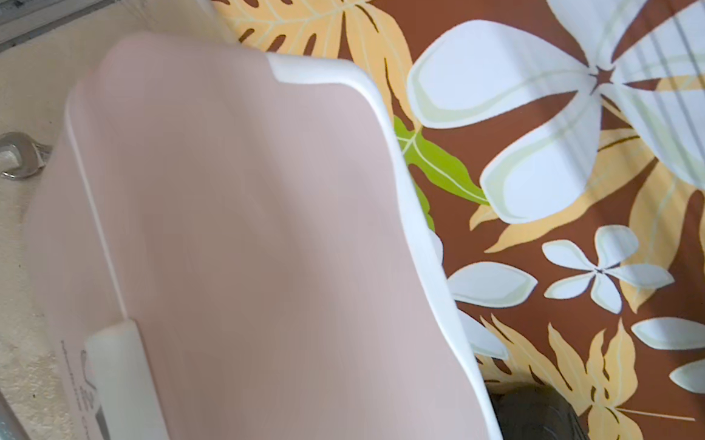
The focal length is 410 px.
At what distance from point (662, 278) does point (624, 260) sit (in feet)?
0.10

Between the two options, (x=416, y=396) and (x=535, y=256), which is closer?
(x=416, y=396)

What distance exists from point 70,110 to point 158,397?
0.285ft

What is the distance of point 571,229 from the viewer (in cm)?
43.5

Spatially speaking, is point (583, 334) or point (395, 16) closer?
point (395, 16)

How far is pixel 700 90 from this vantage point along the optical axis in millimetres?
346

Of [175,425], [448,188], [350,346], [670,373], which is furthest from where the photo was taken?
[670,373]

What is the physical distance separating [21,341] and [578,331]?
0.52m

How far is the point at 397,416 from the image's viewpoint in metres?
0.15

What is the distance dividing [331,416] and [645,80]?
0.34 m

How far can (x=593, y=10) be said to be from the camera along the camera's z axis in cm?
33.7

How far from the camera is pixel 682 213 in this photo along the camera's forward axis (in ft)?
1.30

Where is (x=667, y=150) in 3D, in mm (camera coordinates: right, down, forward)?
(227, -46, 374)

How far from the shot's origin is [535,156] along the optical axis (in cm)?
40.6

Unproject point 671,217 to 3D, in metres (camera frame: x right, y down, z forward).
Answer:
(0.249, 0.001, 0.402)

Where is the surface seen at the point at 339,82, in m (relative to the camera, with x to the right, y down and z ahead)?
(-0.008, -0.059, 0.196)

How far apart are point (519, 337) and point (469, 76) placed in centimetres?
29.9

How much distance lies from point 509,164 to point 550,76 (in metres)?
0.08

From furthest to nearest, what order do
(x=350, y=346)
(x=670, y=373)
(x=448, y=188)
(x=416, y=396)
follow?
(x=670, y=373)
(x=448, y=188)
(x=416, y=396)
(x=350, y=346)

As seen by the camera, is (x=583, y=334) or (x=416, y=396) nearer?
(x=416, y=396)

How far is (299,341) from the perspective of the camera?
12.8 centimetres

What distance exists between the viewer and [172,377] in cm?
10.7

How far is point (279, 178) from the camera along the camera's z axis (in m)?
0.14
